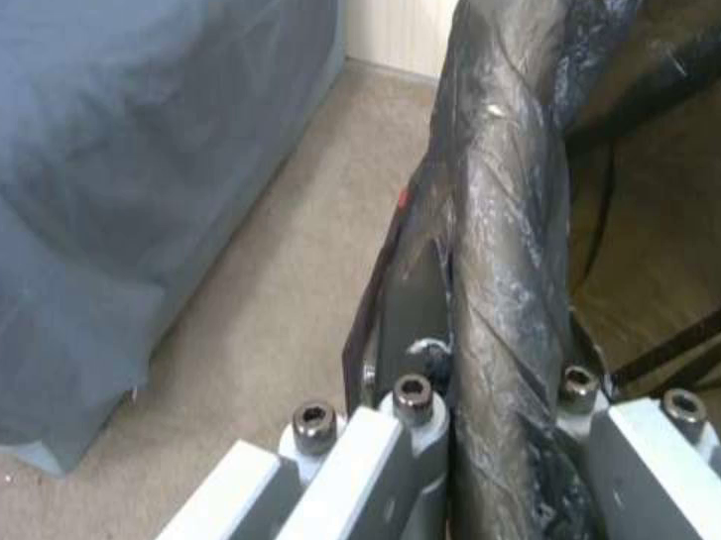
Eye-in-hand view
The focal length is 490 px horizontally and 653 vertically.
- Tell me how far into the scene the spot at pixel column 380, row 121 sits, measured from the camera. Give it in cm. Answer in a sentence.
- Relative to the camera, the spot at pixel column 380, row 121 sits at a depth of 93.3 cm.
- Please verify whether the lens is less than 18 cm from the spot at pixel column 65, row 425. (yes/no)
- No
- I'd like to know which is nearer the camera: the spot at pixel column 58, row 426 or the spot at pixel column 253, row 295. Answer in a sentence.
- In the comparison between the spot at pixel column 58, row 426 and the spot at pixel column 253, row 295, the closer to the camera is the spot at pixel column 58, row 426.
